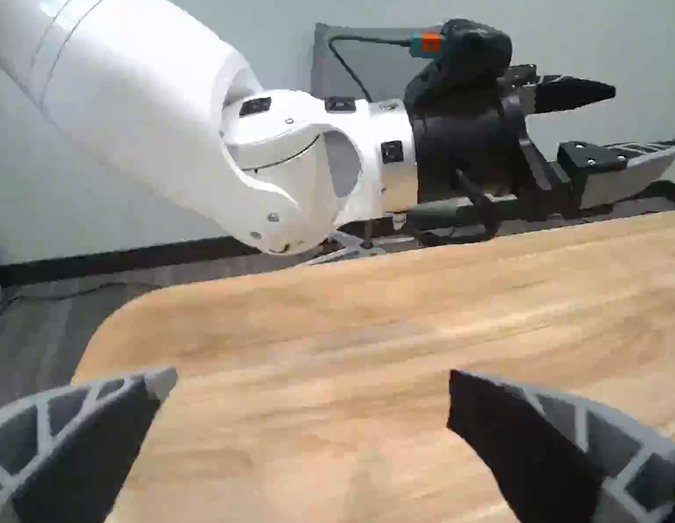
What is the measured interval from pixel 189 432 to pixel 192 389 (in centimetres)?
4.2

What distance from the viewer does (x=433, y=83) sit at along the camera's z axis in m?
0.251

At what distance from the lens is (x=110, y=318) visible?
0.417 metres

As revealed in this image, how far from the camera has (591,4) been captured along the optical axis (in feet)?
5.509

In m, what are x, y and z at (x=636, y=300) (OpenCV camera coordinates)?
(0.334, 0.043, 0.453)

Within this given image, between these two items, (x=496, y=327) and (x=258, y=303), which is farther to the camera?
(x=258, y=303)

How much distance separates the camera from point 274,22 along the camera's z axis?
1.413m

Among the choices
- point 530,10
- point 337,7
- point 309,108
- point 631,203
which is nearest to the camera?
point 309,108

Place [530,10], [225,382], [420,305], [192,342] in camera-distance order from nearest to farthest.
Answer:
1. [225,382]
2. [192,342]
3. [420,305]
4. [530,10]

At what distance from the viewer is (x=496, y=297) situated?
45.6cm

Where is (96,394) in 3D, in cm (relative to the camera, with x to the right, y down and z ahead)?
(-4.8, 2.7, 7.9)

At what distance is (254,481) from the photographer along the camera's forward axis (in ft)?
0.916

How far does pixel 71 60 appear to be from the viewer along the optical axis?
7.63 inches

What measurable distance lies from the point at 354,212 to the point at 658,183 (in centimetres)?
293.3

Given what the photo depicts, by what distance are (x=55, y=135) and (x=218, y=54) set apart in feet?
5.054

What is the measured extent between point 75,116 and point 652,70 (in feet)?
8.522

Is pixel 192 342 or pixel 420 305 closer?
pixel 192 342

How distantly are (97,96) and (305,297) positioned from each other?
293 mm

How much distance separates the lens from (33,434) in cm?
6.9

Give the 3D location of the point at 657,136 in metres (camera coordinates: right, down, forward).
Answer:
(1.766, -0.682, 2.166)

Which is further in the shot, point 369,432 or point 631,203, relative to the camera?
point 631,203

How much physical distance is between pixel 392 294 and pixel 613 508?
400mm

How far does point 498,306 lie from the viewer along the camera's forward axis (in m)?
0.443
